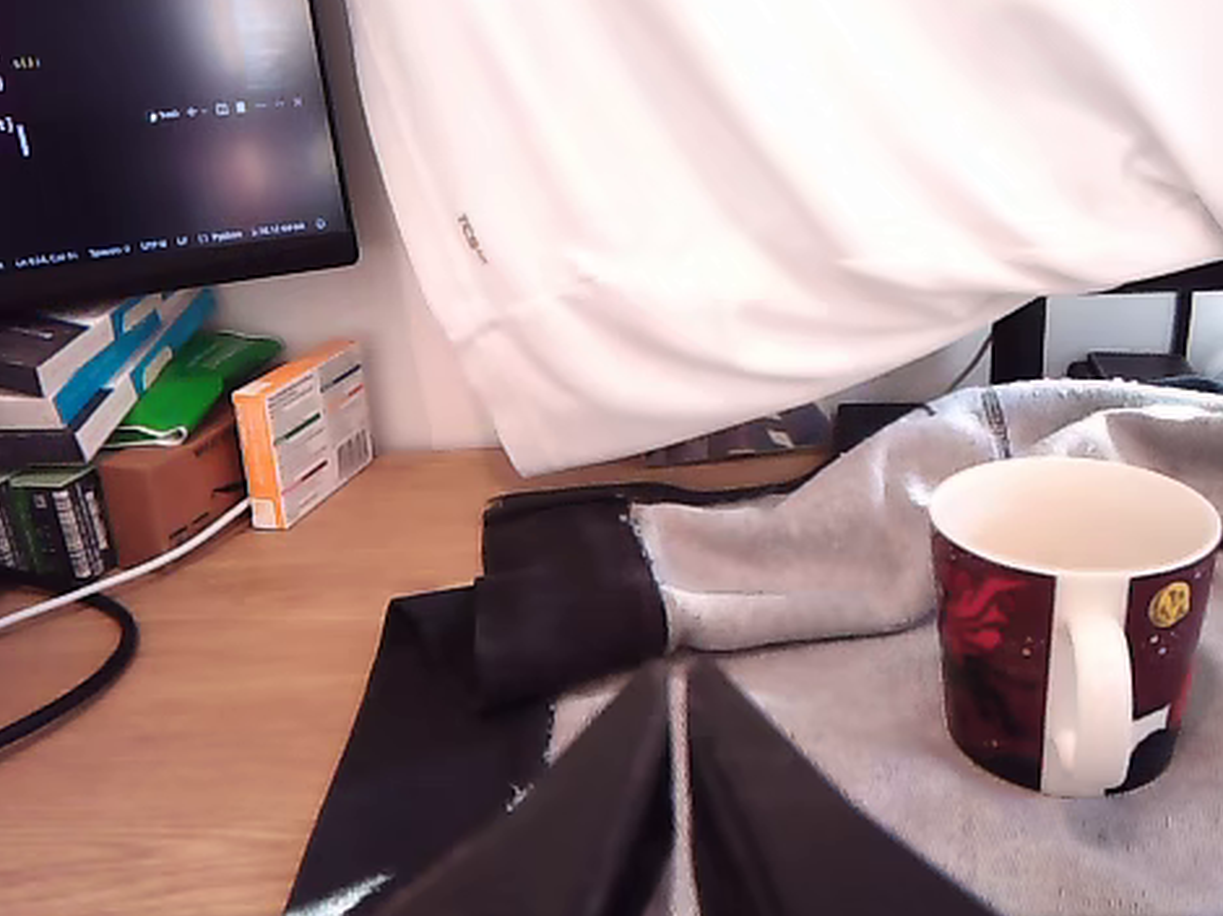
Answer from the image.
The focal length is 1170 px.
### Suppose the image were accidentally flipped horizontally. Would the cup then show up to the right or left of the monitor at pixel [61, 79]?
left

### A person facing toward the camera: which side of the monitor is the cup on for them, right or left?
left

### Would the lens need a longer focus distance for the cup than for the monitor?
no

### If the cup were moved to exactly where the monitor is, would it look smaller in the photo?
yes

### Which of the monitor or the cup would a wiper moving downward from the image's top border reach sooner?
the monitor

